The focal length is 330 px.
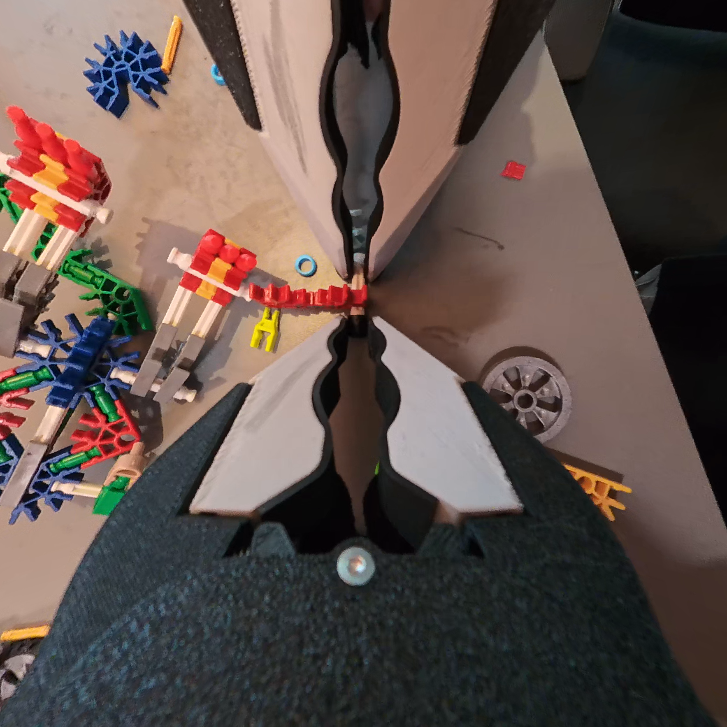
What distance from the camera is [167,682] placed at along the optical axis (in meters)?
0.042

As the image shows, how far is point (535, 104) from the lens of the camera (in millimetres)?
147

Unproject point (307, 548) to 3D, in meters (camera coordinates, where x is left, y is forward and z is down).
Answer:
(0.025, 0.151, 0.083)

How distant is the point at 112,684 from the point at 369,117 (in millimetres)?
192

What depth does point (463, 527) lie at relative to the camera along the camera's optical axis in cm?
6.2

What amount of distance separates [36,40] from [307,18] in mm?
187

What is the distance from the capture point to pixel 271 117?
9.4 centimetres

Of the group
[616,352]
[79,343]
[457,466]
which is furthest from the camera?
[616,352]

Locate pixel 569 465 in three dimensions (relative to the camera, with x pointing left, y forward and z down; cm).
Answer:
(-8.8, 14.4, 4.4)

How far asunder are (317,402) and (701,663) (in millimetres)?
205

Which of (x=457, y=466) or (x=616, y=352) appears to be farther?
(x=616, y=352)

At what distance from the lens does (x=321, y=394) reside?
0.308 feet

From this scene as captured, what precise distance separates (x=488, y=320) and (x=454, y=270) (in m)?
0.027

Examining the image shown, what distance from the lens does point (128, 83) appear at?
0.517 ft

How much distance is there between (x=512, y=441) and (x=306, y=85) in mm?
106

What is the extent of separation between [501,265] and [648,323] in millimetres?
69

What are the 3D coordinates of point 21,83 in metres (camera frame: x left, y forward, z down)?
(0.170, 0.161, -0.140)

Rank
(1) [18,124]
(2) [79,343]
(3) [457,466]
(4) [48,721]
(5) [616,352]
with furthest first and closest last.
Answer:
(5) [616,352], (2) [79,343], (1) [18,124], (3) [457,466], (4) [48,721]

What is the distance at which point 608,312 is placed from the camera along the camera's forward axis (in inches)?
5.77

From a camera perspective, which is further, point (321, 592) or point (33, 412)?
point (33, 412)

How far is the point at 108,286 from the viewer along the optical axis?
0.154 meters

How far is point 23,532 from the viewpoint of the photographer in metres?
0.165

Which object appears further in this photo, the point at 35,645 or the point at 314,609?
the point at 35,645
